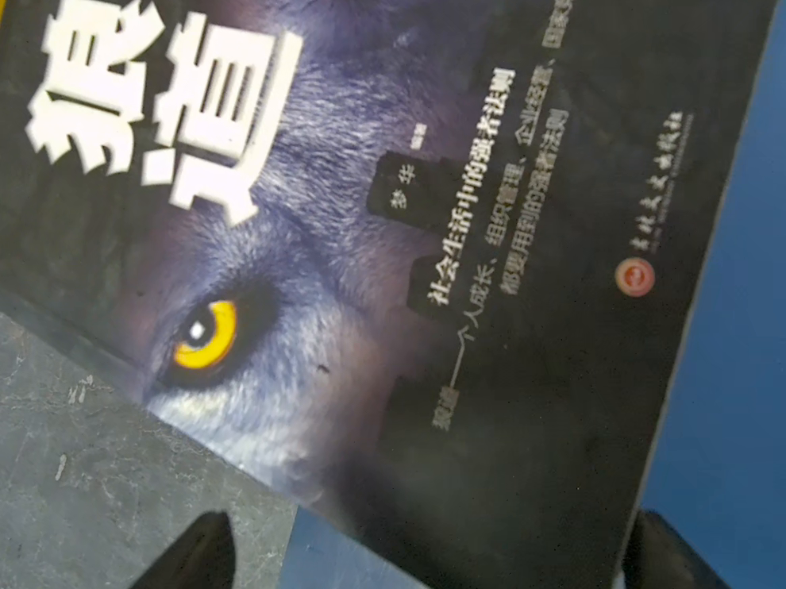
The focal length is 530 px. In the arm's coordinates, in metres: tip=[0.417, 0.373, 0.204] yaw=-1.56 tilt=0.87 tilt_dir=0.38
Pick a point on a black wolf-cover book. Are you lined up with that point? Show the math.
Black wolf-cover book: at (356, 148)
Spot straight below the gripper: (426, 545)
Gap right in the picture ≈ -0.011 m
Gap up in the picture ≈ 0.070 m
Picture right, in the arm's axes = (cos(yaw), sin(yaw)) = (cos(-1.56), sin(-1.56)) = (0.011, -1.000)
Picture up, in the arm's axes = (-sin(yaw), cos(yaw)) = (1.000, 0.011)
Move = gap right × picture right + gap up × picture up = -0.011 × (0.011, -1.000) + 0.070 × (1.000, 0.011) = (0.070, 0.012) m
Target = tip + move = (0.417, 0.373) + (0.070, 0.012) = (0.487, 0.385) m
Length of the move = √(0.070² + 0.012²) = 0.071 m
Lined up (within 0.02 m)? 0.071 ≥ 0.02, so no
